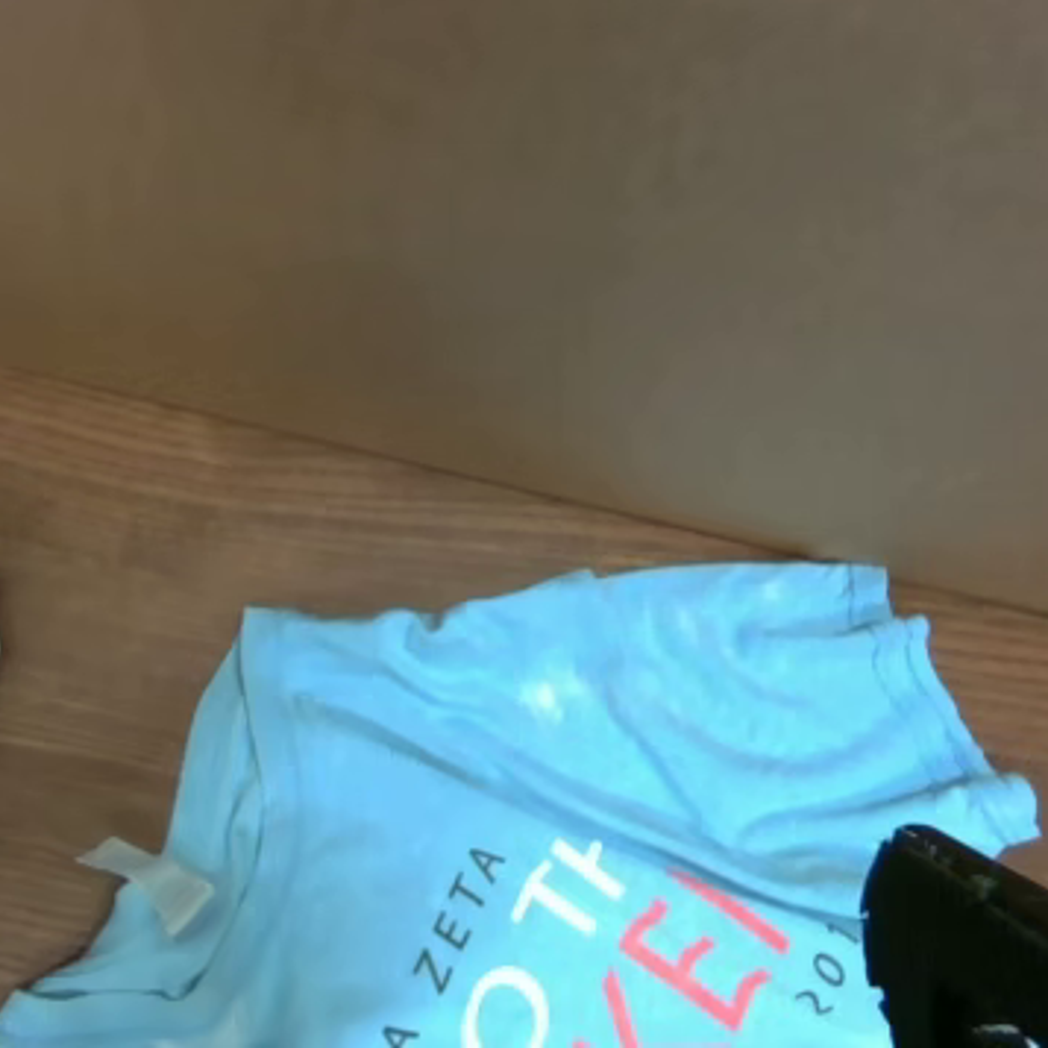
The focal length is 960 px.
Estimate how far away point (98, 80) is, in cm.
25.6
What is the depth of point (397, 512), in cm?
45.1
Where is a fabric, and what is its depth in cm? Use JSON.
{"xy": [547, 799], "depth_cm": 40.8}
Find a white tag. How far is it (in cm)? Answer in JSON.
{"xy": [174, 888], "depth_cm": 37.1}
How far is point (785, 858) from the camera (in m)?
0.411
